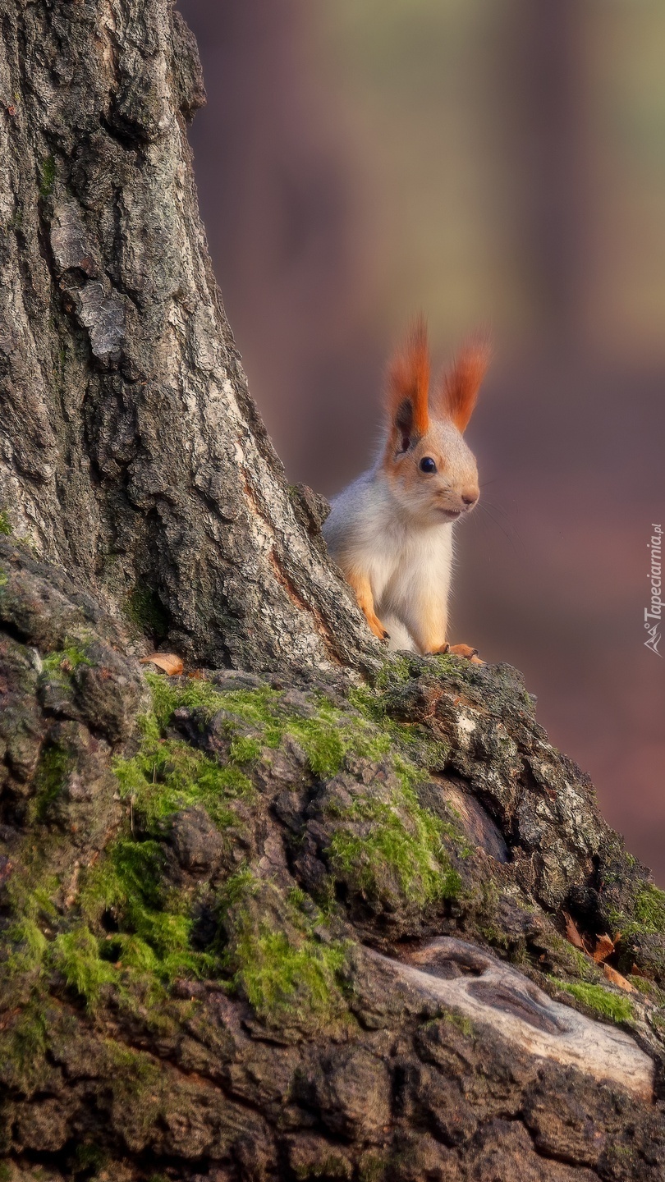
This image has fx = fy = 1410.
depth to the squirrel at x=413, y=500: 72.5 cm
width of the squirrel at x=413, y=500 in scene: 6.8 cm
